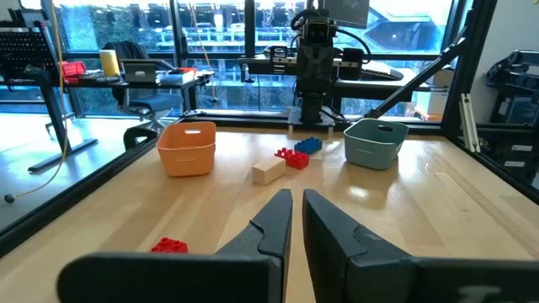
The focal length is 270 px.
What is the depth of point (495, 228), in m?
0.370
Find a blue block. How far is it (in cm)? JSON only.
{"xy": [309, 146], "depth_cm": 60.7}
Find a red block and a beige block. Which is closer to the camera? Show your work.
Red block: at (296, 158), depth ≈ 54.1 cm
Beige block: at (268, 169), depth ≈ 47.5 cm
Comparison: 47.5 < 54.1
Answer: beige block
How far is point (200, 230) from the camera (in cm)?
36.5
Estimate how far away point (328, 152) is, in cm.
61.5
